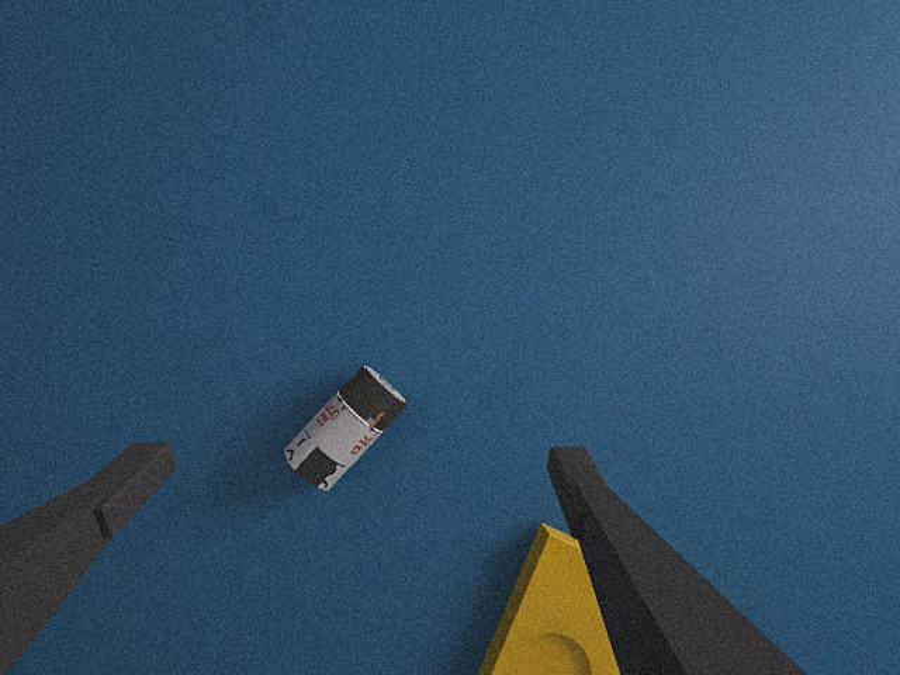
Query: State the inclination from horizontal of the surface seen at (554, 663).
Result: 0°
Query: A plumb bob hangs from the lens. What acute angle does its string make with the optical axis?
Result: 5°
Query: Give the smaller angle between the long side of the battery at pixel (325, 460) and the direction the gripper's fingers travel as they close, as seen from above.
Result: 48°
